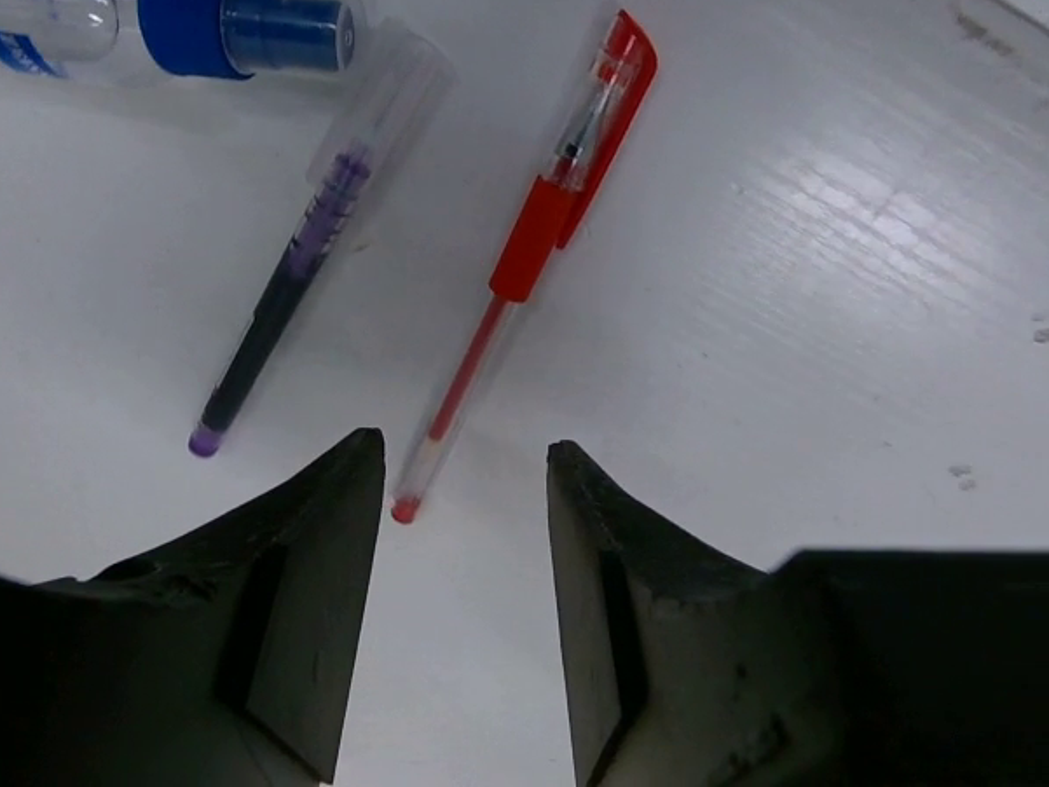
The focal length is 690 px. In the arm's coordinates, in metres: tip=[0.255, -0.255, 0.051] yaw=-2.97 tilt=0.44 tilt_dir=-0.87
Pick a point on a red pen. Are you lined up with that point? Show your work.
Red pen: pixel (623, 67)
Going straight down, the gripper lands at: (504, 366)
Error right in the image ≈ 0.025 m
Error up in the image ≈ 0.075 m
Image right, in the arm's axes = (cos(yaw), sin(yaw)) = (cos(-2.97), sin(-2.97)) = (-0.985, -0.171)
Image up, in the arm's axes = (-sin(yaw), cos(yaw)) = (0.171, -0.985)
Move = error right · image right + error up · image up = 0.025 · (-0.985, -0.171) + 0.075 · (0.171, -0.985) = (-0.012, -0.078) m
Goal = tip + move = (0.255, -0.255) + (-0.012, -0.078) = (0.243, -0.333) m
Length of the move = √((-0.012)² + (-0.078)²) = 0.079 m
Lined up (within 0.02 m)? 0.079 ≥ 0.02, so no
